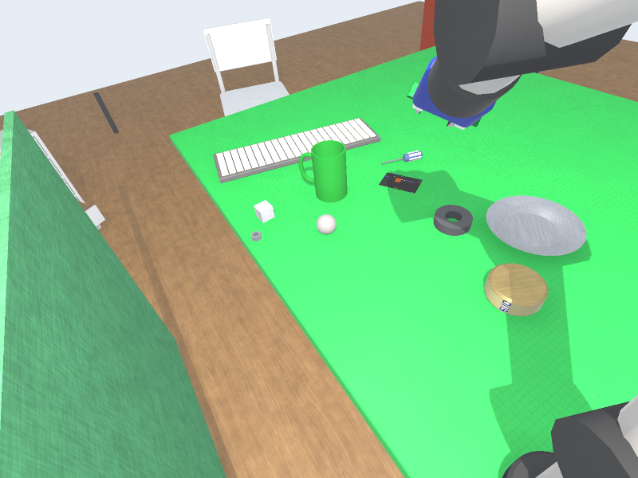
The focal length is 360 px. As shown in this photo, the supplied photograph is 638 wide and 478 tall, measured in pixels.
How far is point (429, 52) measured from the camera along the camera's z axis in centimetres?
141.3

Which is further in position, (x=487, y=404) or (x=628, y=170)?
(x=628, y=170)

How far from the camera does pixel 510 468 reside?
0.390 metres

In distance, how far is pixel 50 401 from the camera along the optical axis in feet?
1.382

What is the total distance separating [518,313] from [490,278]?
0.064m

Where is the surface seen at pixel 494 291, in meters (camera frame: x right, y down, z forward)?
(0.270, 0.081, 0.554)

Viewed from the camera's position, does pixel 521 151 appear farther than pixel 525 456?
Yes

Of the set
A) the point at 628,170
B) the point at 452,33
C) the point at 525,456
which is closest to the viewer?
the point at 452,33

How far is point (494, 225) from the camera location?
0.679 metres

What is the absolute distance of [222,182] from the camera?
34.89 inches

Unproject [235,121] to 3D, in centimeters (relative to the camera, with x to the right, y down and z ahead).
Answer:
(-26.2, -37.0, 112.9)

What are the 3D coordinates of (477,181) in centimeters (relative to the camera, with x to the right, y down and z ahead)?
(35.5, -13.0, 80.4)

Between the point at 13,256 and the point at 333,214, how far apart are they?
536 millimetres

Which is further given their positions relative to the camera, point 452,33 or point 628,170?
point 628,170

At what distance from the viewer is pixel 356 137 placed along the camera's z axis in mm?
957

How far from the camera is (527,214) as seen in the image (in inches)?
27.86

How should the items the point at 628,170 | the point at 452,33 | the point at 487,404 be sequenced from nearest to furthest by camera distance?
the point at 452,33
the point at 487,404
the point at 628,170

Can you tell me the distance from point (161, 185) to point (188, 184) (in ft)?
0.663

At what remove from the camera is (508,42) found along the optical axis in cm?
19.7

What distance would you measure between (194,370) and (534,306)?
136.6cm

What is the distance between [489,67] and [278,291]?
496 millimetres

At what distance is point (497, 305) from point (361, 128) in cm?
61.9

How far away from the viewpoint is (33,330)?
462 millimetres
